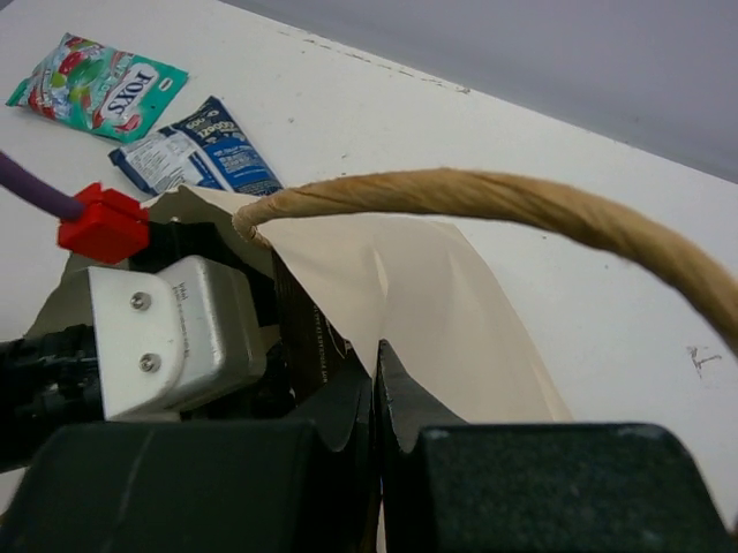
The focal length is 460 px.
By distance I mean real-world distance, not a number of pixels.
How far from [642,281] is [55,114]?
2.365 ft

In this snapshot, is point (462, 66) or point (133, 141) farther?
point (462, 66)

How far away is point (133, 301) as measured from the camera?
14.3 centimetres

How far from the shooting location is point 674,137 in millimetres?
595

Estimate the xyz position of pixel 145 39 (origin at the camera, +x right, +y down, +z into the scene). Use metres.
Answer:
(-0.327, -0.343, 0.630)

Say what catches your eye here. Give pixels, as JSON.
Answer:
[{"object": "paper bag", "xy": [438, 301]}]

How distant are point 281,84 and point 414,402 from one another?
1.997 feet

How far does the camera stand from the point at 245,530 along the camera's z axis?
29 mm

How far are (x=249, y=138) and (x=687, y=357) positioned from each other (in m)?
0.558

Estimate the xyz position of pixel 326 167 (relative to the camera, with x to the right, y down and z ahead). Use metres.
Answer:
(-0.062, -0.141, 0.551)

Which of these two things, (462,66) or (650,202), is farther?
(462,66)

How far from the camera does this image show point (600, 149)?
58.5 centimetres

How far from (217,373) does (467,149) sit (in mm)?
505

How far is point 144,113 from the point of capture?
56.0 centimetres

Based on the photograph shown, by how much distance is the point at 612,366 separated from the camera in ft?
1.518

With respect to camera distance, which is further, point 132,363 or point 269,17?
point 269,17

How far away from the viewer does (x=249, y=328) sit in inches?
6.16

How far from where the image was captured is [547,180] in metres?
0.559
